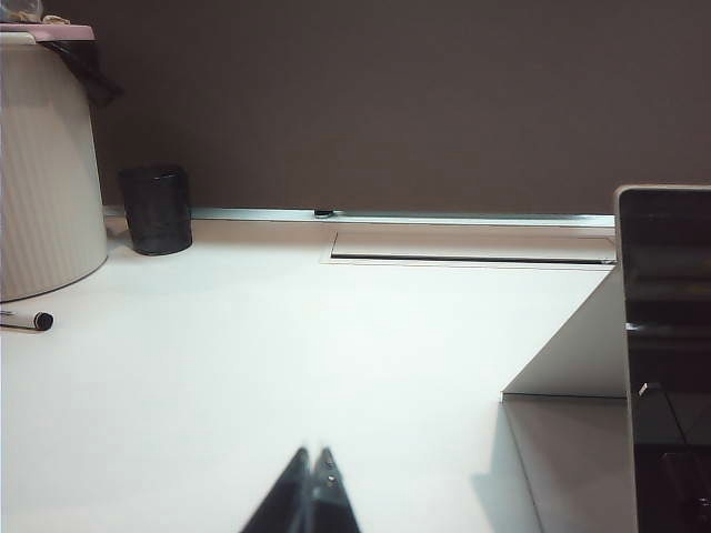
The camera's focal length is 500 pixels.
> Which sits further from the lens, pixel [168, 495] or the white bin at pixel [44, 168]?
the white bin at pixel [44, 168]
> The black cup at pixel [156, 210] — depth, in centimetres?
around 62.2 centimetres
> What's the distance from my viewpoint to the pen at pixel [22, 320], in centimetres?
around 47.0 centimetres
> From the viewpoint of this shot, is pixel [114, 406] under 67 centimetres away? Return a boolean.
true
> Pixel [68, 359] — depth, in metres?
around 0.435 metres
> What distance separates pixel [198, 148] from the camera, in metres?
around 0.714 metres
